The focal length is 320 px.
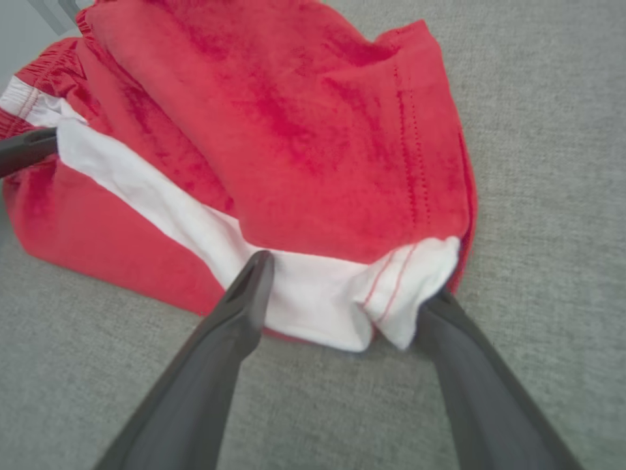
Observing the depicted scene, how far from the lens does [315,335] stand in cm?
9.9

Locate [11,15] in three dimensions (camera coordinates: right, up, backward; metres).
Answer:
(-0.725, 0.526, -0.745)

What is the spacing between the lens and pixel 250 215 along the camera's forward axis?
0.118 metres

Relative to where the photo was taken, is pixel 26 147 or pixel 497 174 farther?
pixel 26 147

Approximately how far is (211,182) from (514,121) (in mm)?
122

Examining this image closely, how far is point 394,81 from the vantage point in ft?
0.400

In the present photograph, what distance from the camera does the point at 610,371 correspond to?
75mm

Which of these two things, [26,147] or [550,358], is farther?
[26,147]

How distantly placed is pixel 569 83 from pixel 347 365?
0.136 metres

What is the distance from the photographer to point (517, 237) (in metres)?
0.096

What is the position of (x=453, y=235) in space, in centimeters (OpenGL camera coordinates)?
(4.3, 0.0, -9.7)

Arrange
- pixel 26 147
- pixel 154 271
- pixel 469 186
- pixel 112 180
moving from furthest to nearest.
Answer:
1. pixel 26 147
2. pixel 112 180
3. pixel 154 271
4. pixel 469 186

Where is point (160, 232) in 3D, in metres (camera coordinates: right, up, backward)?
(-0.063, 0.001, -0.134)

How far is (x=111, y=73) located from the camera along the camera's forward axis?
177 millimetres

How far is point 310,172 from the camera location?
122 millimetres

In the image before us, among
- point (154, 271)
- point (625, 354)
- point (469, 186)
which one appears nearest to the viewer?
point (625, 354)

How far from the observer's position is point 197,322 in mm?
117

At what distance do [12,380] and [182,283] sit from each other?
0.308 ft

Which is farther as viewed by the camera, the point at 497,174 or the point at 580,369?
the point at 497,174

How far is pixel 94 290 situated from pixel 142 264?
3.0 centimetres

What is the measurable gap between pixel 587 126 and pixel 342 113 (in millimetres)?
88

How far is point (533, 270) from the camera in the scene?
0.090 metres

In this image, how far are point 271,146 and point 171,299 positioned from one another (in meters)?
0.070
